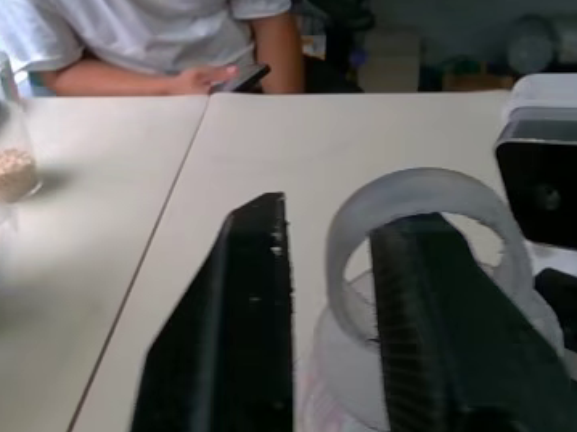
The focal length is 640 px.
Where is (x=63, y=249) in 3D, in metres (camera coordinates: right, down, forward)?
(-0.174, 0.026, 0.486)

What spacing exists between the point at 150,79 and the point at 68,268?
57.8cm

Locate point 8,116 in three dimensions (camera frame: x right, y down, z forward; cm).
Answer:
(-24.0, -8.5, 52.7)

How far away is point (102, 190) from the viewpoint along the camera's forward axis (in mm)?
560

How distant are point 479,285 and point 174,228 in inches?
17.56

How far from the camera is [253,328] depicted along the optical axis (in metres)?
0.070

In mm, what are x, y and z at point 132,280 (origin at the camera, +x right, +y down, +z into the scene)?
(-112, 46, 456)

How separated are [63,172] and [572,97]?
0.510 m

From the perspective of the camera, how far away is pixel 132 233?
0.503 meters

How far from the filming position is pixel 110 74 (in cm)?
99.3

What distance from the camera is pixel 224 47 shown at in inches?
42.21

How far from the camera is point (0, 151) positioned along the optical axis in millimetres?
531

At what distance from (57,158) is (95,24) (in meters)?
0.432

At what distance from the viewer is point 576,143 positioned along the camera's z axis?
0.150 meters

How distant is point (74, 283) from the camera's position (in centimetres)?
45.3

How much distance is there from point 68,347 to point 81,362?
0.055ft

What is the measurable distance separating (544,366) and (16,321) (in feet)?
1.355

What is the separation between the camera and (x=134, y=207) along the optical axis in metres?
0.534
